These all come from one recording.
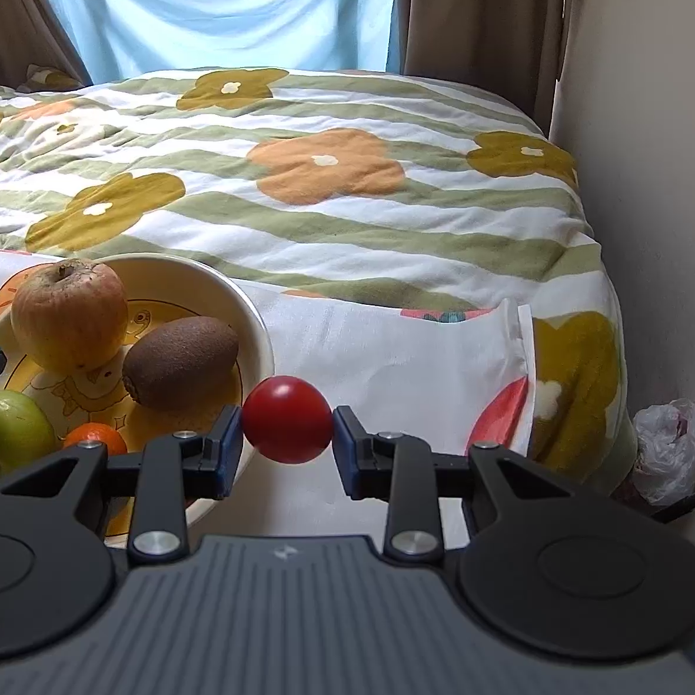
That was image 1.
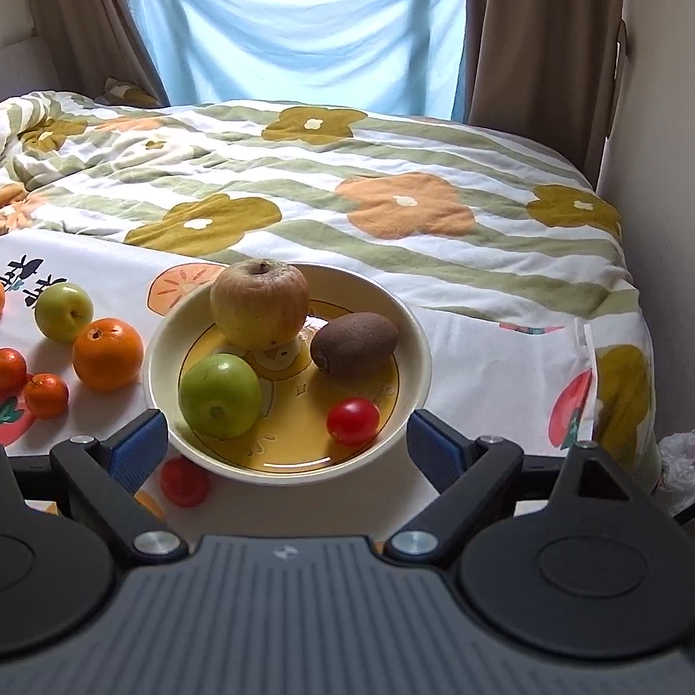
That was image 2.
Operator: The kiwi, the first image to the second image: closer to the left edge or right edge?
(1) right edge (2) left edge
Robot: (1) right edge
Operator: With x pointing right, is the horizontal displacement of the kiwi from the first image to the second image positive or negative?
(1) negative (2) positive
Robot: (2) positive
